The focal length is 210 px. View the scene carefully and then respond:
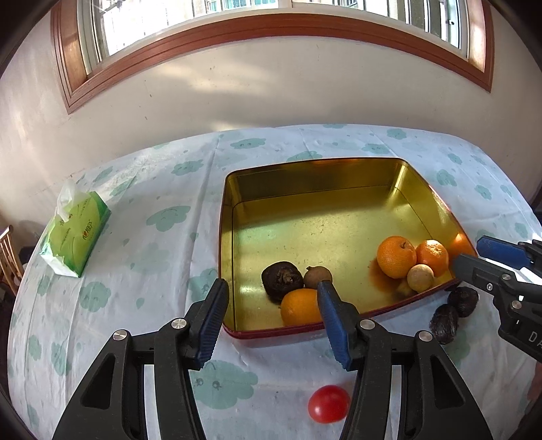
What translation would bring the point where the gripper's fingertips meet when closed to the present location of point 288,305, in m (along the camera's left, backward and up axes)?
(-0.012, -0.013, -0.020)

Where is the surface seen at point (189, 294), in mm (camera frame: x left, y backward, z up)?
(82, -187, -65)

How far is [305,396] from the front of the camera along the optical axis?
121 mm

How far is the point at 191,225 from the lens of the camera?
0.816ft

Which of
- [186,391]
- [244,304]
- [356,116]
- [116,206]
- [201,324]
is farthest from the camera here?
[356,116]

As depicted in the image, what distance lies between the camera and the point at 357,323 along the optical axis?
7.5 cm

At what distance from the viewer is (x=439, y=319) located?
0.397 ft

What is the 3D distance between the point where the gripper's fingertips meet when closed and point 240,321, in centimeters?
6.5

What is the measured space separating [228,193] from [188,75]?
0.446m

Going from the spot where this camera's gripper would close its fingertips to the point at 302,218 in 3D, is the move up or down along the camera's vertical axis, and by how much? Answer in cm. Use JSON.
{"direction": "up", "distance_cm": 4.7}

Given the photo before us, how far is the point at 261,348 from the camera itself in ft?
0.495

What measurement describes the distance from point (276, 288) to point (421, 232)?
0.628ft

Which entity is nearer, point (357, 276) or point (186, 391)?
point (186, 391)

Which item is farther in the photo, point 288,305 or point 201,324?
point 288,305

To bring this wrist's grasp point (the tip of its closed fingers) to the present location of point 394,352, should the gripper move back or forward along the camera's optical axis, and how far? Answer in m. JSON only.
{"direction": "back", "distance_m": 0.070}

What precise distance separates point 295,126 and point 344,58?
258 millimetres

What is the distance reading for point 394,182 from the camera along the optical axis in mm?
262

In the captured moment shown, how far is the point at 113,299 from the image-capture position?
183 mm

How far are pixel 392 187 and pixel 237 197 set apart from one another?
0.221 metres

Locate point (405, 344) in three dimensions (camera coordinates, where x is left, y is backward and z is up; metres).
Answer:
(-0.054, -0.063, -0.047)

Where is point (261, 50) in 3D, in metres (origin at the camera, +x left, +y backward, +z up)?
(0.027, -0.375, 0.440)

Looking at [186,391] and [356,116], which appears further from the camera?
[356,116]

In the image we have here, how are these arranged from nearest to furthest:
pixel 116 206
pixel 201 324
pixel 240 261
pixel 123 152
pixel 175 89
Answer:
1. pixel 201 324
2. pixel 240 261
3. pixel 116 206
4. pixel 175 89
5. pixel 123 152

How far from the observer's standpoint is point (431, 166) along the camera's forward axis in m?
0.304

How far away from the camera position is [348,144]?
1.170 feet

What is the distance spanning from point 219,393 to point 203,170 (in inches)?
12.50

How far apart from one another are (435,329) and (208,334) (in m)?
0.178
